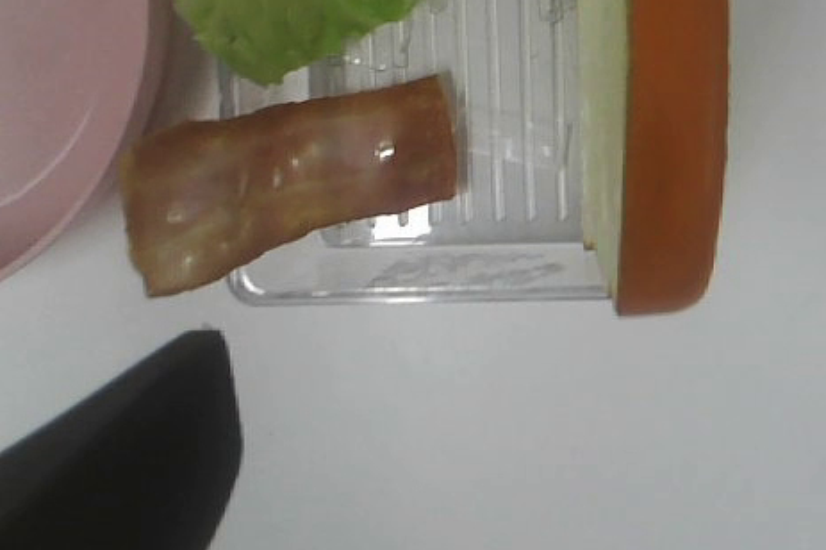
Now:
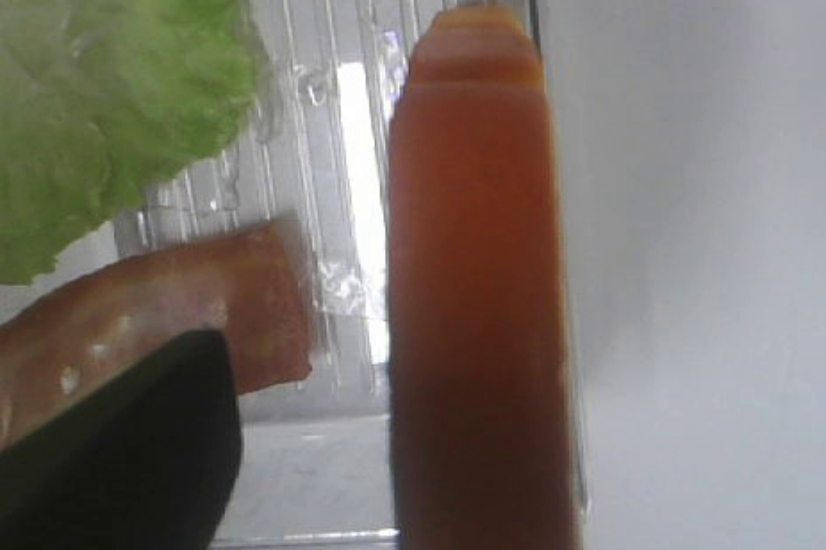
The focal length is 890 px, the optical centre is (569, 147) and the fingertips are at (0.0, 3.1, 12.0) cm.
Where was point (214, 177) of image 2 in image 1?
[392, 41]
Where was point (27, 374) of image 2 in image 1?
[256, 158]
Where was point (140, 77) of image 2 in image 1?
out of view
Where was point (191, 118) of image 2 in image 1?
out of view
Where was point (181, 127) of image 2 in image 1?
out of view
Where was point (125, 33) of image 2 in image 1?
out of view
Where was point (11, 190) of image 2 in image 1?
[262, 15]
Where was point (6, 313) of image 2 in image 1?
[249, 106]
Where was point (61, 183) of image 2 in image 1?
[290, 22]
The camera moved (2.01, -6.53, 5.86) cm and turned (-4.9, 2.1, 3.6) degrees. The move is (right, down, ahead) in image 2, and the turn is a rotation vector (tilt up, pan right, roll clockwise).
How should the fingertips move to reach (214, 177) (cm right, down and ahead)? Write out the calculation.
In image 1: (392, 41)
Lens distortion: small
With the camera's turn undone = (392, 41) rotated by (4.9, -2.1, -3.6) degrees = (346, -26)
Parallax in y = -26 − 177 = -203 px
Pixels from centre = -26 − 147 = -173 px
Depth = (focal length × move down − pixels from centre × move ahead) / parallax = (890 × (-6.53) − (-173) × 5.86) / (-203) = (-5811.7 − (-1013.78)) / (-203) = -4797.92 / (-203) = 23.6 cm
Right of the camera = (x − centre x) × depth / focal length = (214 − 569) × 23.6 / 890 = -9.4 cm
Down from the camera = (y − centre y) × depth / focal length = (177 − 147) × 23.6 / 890 = 0.8 cm
Offset = (right, down, depth) − fingertips = (-9.4, 0.8, 23.6) − (0.0, 3.1, 12.0) = (-9.4, -2.3, 11.6) cm
Between the fingers? no
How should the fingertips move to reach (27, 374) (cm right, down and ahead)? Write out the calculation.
In image 1: (256, 158)
Lens distortion: small
With the camera's turn undone = (256, 158) rotated by (4.9, -2.1, -3.6) degrees = (217, 102)
Parallax in y = 102 − 374 = -272 px
Pixels from centre = 102 − 147 = -45 px
Depth = (focal length × move down − pixels from centre × move ahead) / parallax = (890 × (-6.53) − (-45) × 5.86) / (-272) = (-5811.7 − (-263.7)) / (-272) = -5548 / (-272) = 20.4 cm
Right of the camera ≈ -12.3 cm
Down from the camera ≈ 5.1 cm
Offset = (right, down, depth) − fingertips = (-12.3, 5.1, 20.4) − (0.0, 3.1, 12.0) = (-12.3, 2.0, 8.4) cm
Between the fingers? no
